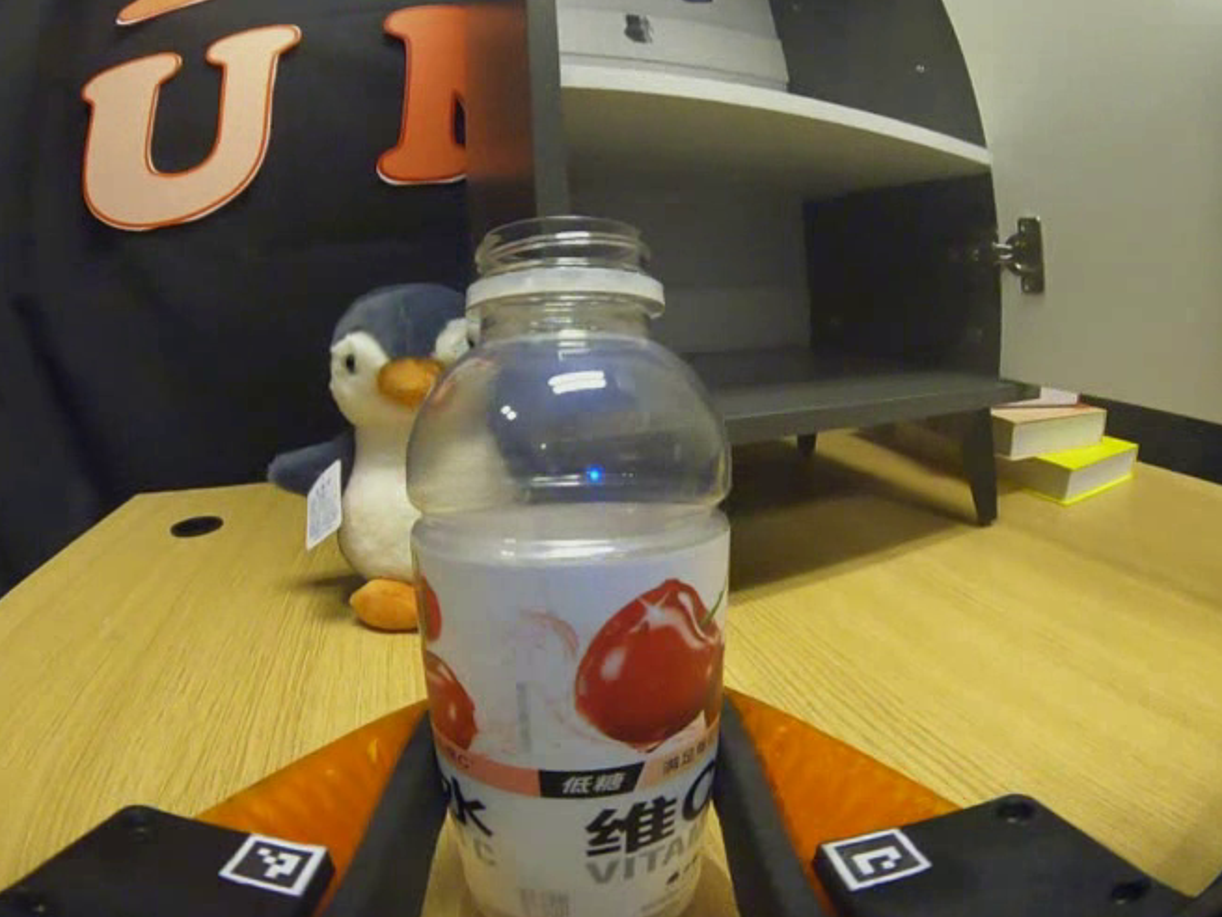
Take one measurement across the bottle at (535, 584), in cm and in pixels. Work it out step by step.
Actual size ≈ 5.2 cm
Edge pixels: (420, 584), (727, 584)
Apparent size = 727 − 420 = 307 px
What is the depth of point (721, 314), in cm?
57.9
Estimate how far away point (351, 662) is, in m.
0.304
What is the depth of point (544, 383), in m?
0.096
